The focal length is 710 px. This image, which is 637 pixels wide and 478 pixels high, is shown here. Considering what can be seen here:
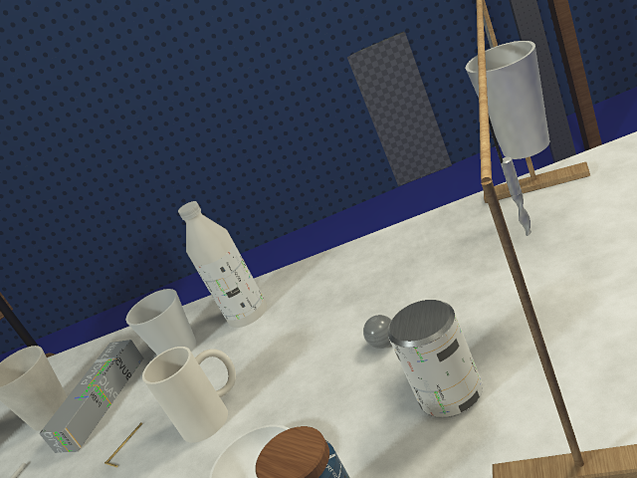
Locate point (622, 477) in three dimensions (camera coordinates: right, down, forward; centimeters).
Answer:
(26.5, 20.7, 61.2)

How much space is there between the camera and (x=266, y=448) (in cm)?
66.8

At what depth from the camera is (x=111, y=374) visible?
3.495 ft

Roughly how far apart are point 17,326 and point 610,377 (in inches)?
77.51

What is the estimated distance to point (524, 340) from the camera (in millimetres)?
815

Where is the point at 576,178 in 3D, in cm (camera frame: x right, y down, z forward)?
(38.7, -9.0, 105.7)

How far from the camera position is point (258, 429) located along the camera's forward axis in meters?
0.82

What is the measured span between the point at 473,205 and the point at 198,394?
52.1 centimetres

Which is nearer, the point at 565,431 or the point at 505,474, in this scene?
the point at 565,431

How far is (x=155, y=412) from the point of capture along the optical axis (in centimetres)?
99.2

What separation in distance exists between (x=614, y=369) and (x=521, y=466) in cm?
15.4

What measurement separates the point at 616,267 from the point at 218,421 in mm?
528

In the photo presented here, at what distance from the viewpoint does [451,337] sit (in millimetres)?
718

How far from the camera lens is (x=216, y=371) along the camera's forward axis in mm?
1016

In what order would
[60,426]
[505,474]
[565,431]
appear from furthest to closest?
1. [60,426]
2. [505,474]
3. [565,431]

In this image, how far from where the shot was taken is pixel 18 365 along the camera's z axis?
1.10 meters

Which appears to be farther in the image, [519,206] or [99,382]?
[99,382]
